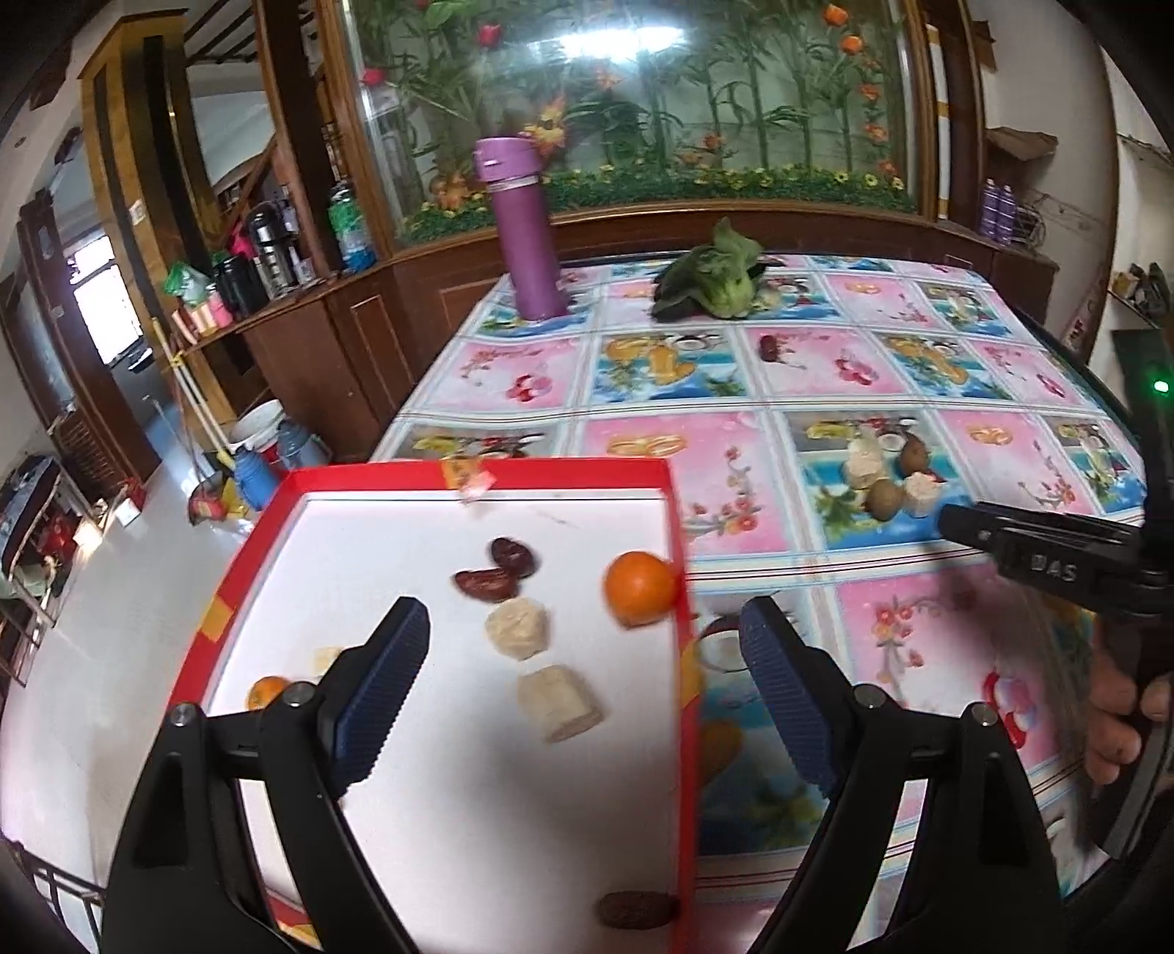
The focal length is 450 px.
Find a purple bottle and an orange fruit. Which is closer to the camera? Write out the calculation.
Purple bottle: pixel (507, 164), depth ≈ 37.5 cm
Orange fruit: pixel (642, 584), depth ≈ 18.6 cm
Compare the depths: 18.6 < 37.5
Closer to the camera: orange fruit
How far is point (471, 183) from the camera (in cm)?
109.8
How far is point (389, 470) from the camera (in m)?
0.270
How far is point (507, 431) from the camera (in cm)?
34.2
